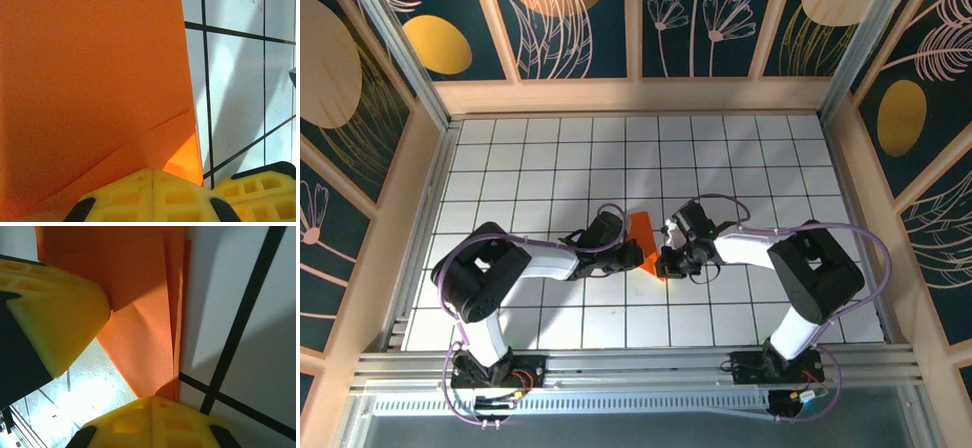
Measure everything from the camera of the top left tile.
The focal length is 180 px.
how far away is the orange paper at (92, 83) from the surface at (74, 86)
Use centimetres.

0.7 cm.

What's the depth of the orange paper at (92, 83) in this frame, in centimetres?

7.3 cm.

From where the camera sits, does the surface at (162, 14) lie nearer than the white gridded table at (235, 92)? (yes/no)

Yes.

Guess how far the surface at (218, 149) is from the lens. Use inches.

5.4 in.

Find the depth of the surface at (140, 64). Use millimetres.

86 mm.

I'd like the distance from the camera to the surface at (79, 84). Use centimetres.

7.0 cm.

